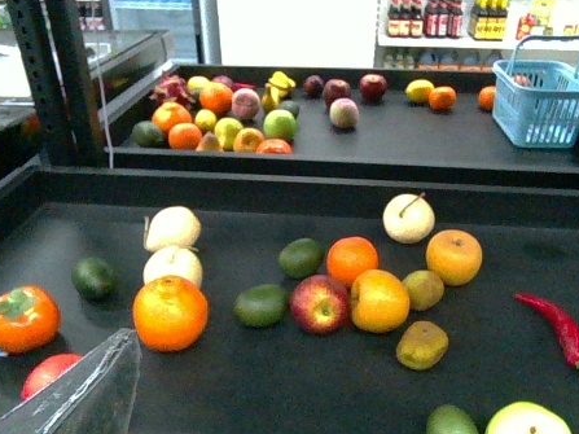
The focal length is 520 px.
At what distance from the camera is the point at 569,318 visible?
679 millimetres

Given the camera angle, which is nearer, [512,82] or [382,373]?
[382,373]

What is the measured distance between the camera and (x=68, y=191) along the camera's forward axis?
3.445 feet

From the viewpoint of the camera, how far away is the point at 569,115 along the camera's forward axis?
1.326 m

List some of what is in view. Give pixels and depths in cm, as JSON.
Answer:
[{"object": "red apple", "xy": [320, 301], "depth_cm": 68.4}, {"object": "yellow fruit", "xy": [378, 301], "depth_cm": 68.1}]

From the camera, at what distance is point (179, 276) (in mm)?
703

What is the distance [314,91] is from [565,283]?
107.5 cm

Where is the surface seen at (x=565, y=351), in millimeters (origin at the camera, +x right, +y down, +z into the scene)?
(360, 176, 647)

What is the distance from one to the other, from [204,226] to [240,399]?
0.435m

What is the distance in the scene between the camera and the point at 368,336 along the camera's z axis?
0.698 meters

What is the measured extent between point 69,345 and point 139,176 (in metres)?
0.397

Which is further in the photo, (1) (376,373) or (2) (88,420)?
(1) (376,373)

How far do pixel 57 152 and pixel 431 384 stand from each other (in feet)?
2.677

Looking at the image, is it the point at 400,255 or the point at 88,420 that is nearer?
the point at 88,420

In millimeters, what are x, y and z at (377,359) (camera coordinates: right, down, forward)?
(114, 185, 658)

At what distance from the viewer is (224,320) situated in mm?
741

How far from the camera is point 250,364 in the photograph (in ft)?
2.178

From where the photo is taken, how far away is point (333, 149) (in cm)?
128.9
